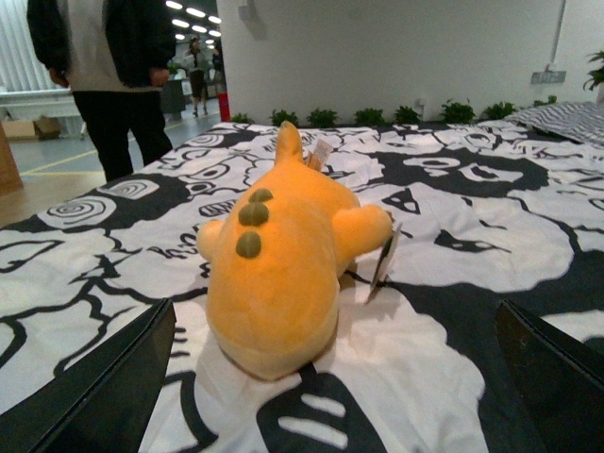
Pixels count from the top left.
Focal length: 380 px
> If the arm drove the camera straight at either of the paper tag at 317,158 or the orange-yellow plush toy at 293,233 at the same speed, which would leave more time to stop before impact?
The paper tag.
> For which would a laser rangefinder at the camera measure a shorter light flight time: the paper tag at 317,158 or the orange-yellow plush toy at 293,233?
The orange-yellow plush toy.
